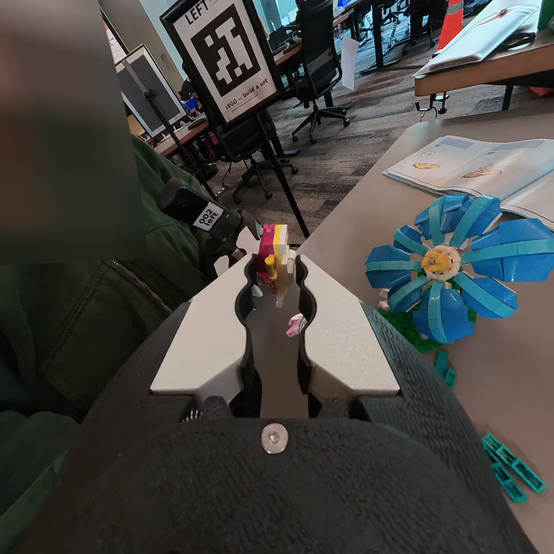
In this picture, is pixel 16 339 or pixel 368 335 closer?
pixel 368 335

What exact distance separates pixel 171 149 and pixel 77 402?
187.2 cm

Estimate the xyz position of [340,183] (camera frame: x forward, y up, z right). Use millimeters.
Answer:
(1792, 724, 493)

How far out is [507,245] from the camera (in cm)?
14.8

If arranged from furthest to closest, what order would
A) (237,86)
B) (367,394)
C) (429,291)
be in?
(237,86) > (429,291) > (367,394)

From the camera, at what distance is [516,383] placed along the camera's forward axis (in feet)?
0.594

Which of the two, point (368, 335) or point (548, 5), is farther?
point (548, 5)

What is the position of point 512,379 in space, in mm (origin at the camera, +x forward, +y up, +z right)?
(184, -81, 186)

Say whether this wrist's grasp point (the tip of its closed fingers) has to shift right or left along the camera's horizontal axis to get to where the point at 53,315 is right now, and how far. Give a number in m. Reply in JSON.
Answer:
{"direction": "left", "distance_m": 0.238}

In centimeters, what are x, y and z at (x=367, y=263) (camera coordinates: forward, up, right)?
(22.5, 1.3, 8.7)

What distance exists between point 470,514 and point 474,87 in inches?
115.47

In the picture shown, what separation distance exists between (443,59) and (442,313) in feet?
1.728

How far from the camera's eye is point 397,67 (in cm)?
309.8

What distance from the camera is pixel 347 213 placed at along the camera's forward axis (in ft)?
1.325

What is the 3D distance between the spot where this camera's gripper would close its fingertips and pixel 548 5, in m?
0.611

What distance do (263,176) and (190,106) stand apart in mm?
1003

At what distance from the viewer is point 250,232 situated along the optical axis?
10.91 inches

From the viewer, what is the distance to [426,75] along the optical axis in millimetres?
447

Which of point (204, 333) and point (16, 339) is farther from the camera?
point (16, 339)

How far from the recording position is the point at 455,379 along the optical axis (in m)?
0.195

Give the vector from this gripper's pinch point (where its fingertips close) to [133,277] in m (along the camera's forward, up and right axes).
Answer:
(0.151, -0.014, -0.188)

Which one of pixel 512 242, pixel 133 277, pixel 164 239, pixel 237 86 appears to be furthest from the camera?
pixel 237 86

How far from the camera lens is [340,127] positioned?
8.336ft

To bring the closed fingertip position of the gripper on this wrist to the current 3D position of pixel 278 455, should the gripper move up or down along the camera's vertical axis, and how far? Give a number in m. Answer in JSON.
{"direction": "down", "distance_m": 0.050}

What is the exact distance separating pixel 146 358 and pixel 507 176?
424mm

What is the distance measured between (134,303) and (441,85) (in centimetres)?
64.9

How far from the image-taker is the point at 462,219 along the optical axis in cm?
17.3
